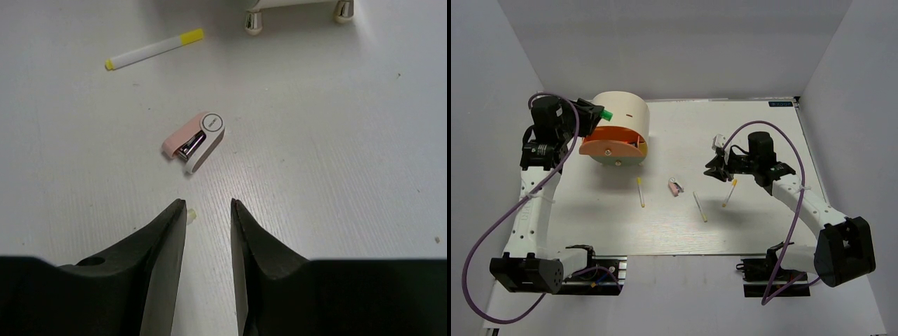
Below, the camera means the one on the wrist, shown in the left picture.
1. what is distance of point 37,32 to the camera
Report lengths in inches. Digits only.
14.2
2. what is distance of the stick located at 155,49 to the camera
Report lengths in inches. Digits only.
14.4
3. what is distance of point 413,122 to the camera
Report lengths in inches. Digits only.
14.7
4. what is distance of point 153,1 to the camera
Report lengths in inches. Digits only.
15.4
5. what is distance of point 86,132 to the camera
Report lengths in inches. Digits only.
12.8
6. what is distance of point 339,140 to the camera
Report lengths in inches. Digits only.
14.0
